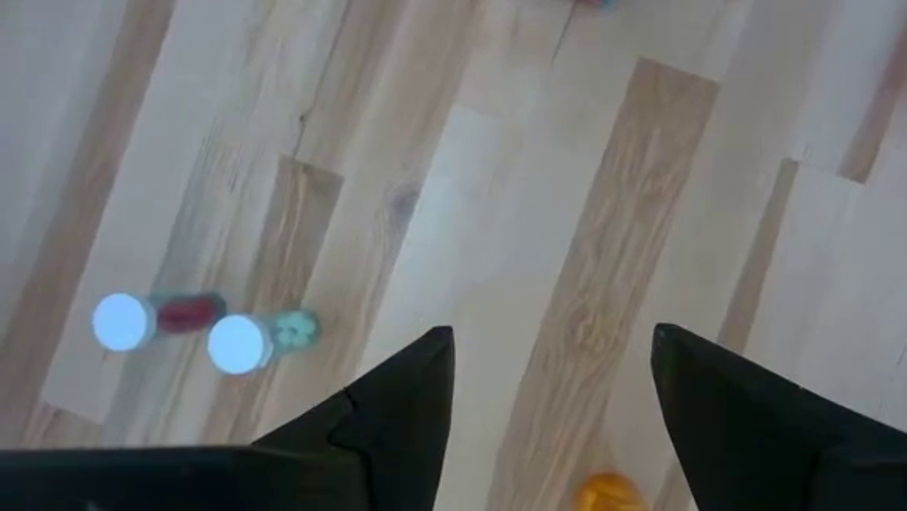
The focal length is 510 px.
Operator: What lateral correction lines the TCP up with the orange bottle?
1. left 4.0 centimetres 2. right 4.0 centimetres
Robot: 2. right 4.0 centimetres
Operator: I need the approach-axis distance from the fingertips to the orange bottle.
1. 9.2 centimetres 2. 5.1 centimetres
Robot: 1. 9.2 centimetres
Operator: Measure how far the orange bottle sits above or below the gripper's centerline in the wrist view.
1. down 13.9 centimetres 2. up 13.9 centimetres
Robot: 1. down 13.9 centimetres
